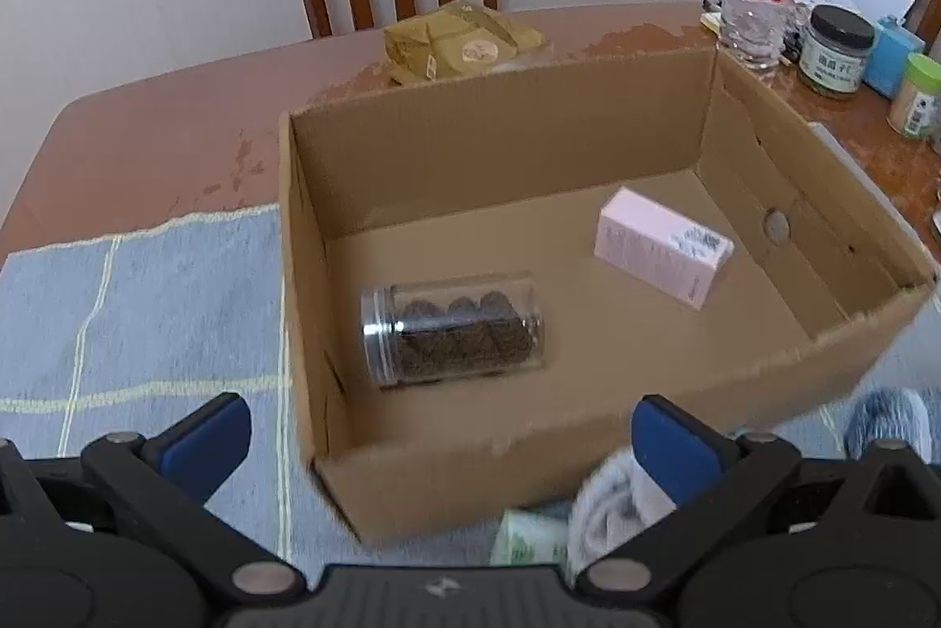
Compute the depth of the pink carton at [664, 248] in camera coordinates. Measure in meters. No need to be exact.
~0.33 meters.
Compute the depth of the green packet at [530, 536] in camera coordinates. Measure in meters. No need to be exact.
~0.24 meters.
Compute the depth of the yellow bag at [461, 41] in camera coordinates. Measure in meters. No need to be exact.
~0.46 meters.
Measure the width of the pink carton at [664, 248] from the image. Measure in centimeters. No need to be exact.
~5 centimeters.
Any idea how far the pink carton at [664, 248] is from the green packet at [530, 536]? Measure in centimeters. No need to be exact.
~18 centimeters.
